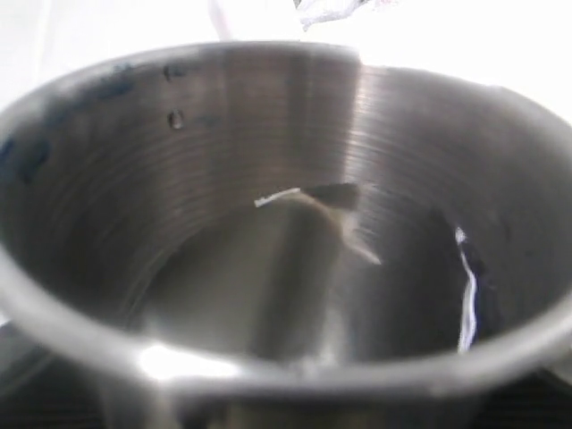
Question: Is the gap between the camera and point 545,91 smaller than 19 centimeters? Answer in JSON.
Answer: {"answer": false}

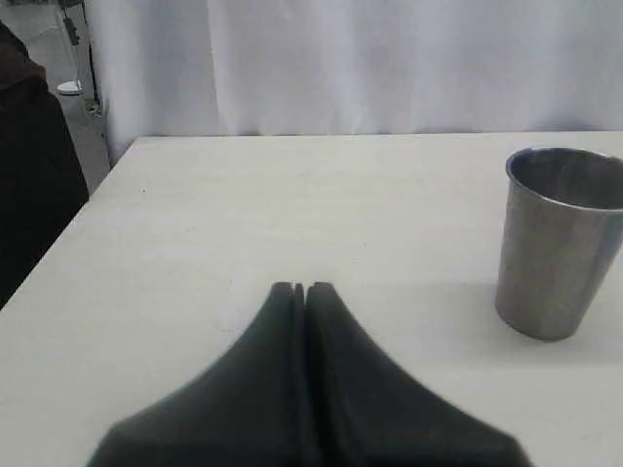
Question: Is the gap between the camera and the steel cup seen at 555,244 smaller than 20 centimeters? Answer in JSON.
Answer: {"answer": false}

